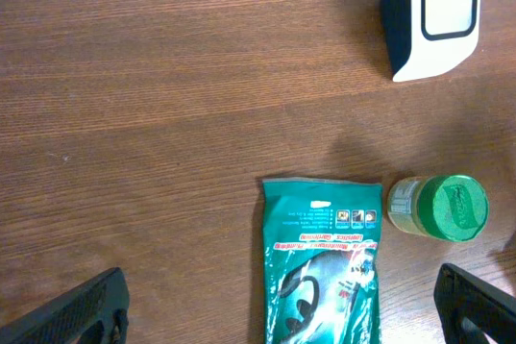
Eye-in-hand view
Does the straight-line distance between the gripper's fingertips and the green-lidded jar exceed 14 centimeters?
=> yes
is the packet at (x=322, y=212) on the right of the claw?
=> yes
